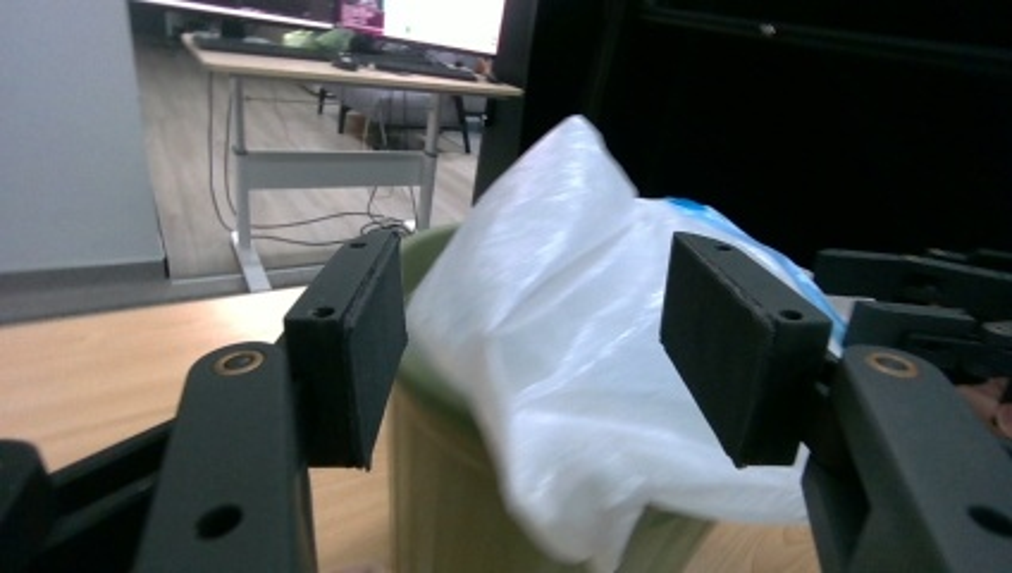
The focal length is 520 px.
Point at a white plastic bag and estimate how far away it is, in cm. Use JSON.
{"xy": [535, 304], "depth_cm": 18.6}
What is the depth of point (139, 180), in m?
1.52
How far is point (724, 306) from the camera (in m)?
0.09
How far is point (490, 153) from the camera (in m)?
2.27
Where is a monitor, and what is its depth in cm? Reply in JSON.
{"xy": [452, 25], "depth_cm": 188.0}
